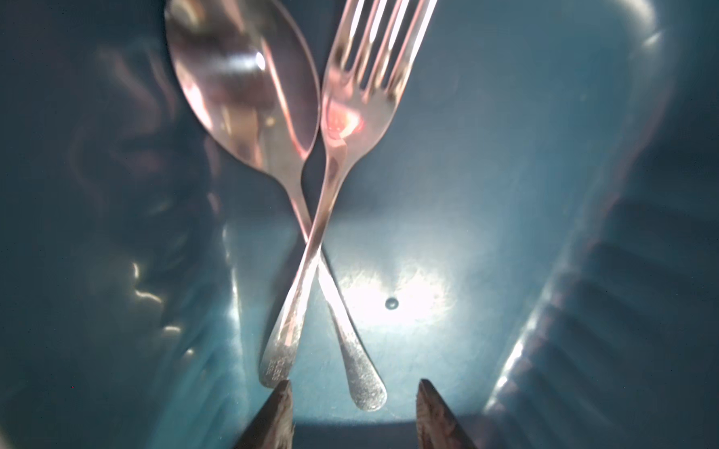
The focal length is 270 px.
distance from camera to the spoon at (x=239, y=77)?
Answer:
7.6 cm
What distance separates the fork at (x=374, y=69) from the camera?
Answer:
8.0 cm
Looking at this photo, is the surface at (x=169, y=153) farther from the camera than the surface at (x=539, y=167)?
Answer:
no
